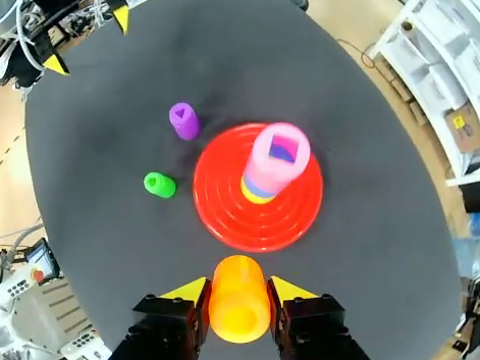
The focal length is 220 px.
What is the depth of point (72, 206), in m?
0.28
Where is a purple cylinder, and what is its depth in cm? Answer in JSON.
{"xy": [182, 117], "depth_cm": 23.9}
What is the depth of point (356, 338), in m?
0.26
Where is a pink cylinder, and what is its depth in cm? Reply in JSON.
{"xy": [280, 155], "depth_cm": 12.4}
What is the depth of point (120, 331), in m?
0.26
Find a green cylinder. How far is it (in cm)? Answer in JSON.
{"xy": [158, 184], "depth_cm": 23.2}
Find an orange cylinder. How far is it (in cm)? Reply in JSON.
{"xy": [240, 305], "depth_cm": 8.4}
